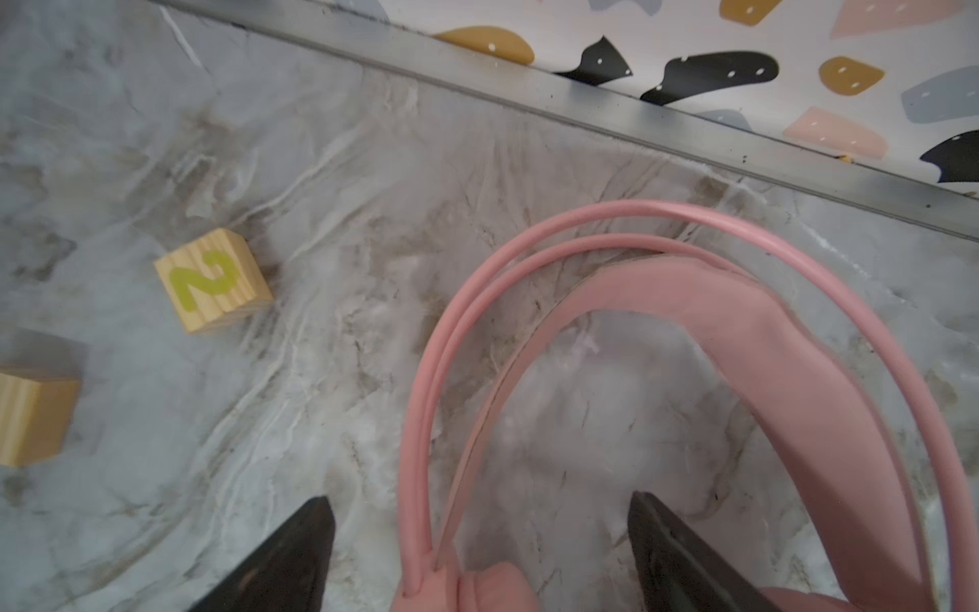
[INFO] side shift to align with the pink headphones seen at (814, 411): 11.1 cm to the right
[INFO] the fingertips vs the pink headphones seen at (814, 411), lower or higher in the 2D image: lower
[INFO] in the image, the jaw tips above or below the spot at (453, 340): below
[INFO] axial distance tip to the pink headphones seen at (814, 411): 2.7 cm
